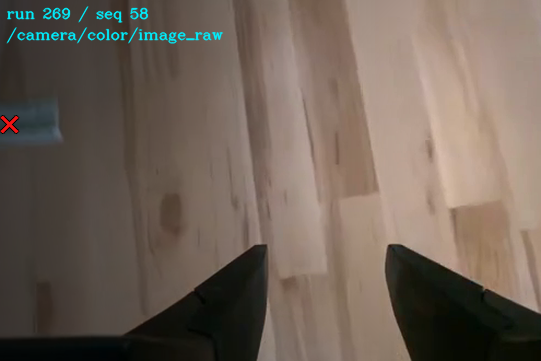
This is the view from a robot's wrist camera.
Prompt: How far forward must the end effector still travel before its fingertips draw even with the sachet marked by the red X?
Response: 194 mm along the approach axis.

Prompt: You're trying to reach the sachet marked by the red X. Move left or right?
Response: Left for the sachet marked by the red X.

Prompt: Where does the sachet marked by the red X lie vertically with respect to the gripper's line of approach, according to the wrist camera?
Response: 10 mm up.

